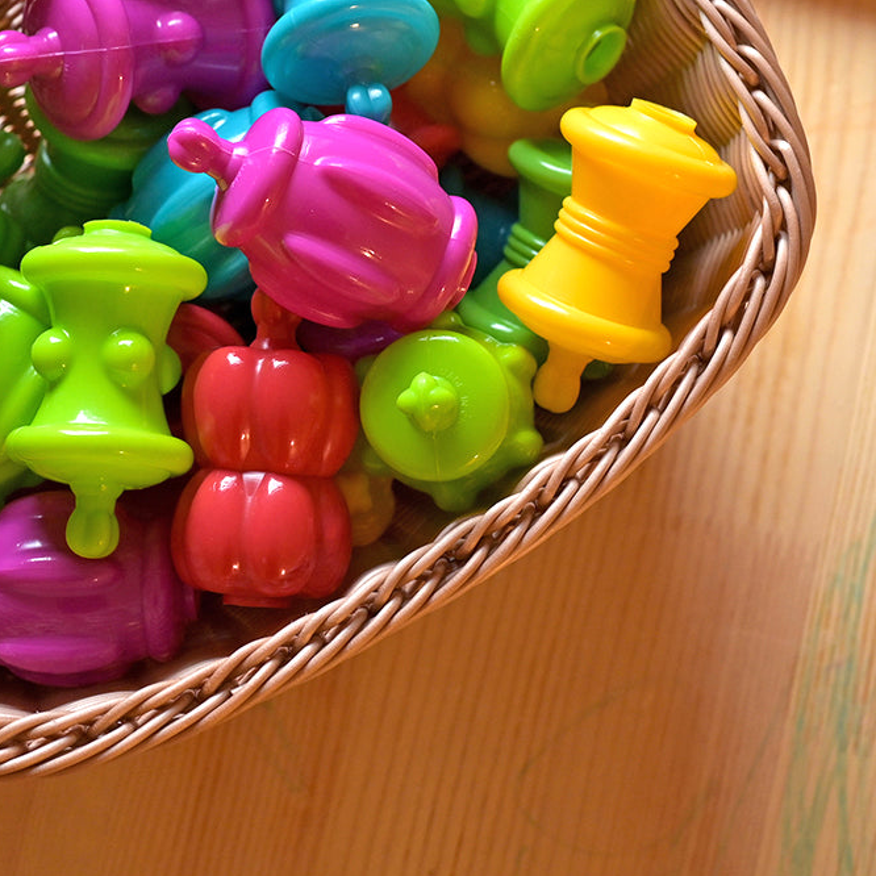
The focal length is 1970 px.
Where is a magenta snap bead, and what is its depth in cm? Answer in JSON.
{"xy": [50, 593], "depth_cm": 42.1}
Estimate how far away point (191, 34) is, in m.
0.44
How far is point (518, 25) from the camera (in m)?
0.43
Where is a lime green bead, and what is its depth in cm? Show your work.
Position in the image: (105, 370)
Edges: (92, 557), (116, 222)
Apparent size = √((116 − 92)² + (557 − 222)²) = 336 px
Physical size ≈ 7.1 cm
Depth = focal length × physical size / apparent size = 1970 × 7.1 / 336 = 41.6 cm
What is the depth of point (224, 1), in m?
0.45
